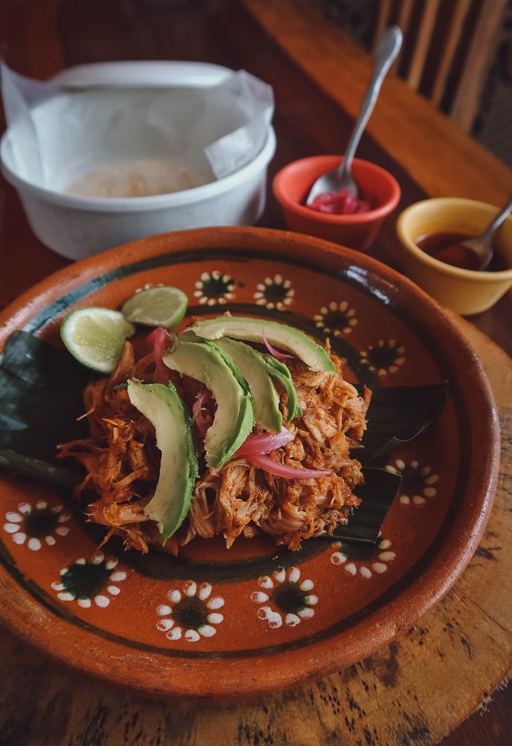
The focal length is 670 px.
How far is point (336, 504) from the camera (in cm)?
31.6
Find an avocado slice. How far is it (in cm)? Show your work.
Location: (171, 450)
Edge pixels: (159, 384), (177, 529)
Apparent size = √((177 - 159)² + (529 - 384)²) = 146 px
Physical size ≈ 6.7 cm
Depth = focal length · physical size / apparent size = 670 · 6.7 / 146 = 30.7 cm
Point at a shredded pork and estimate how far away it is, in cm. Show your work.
Location: (232, 483)
Edge pixels: (62, 456), (360, 465)
Apparent size = √((360 - 62)² + (465 - 456)²) = 298 px
Physical size ≈ 14.1 cm
Depth = focal length · physical size / apparent size = 670 · 14.1 / 298 = 31.7 cm
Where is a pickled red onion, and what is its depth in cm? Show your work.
Location: (284, 468)
Edge pixels: (244, 457), (329, 476)
Apparent size = √((329 - 244)² + (476 - 457)²) = 87 px
Physical size ≈ 4.1 cm
Depth = focal length · physical size / apparent size = 670 · 4.1 / 87 = 31.6 cm
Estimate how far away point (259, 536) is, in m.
0.32
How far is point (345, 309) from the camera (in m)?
0.40
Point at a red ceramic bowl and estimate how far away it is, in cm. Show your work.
Location: (335, 224)
Edge pixels: (274, 191), (393, 209)
Apparent size = √((393 - 274)² + (209 - 191)²) = 120 px
Physical size ≈ 8.5 cm
Depth = focal length · physical size / apparent size = 670 · 8.5 / 120 = 47.5 cm
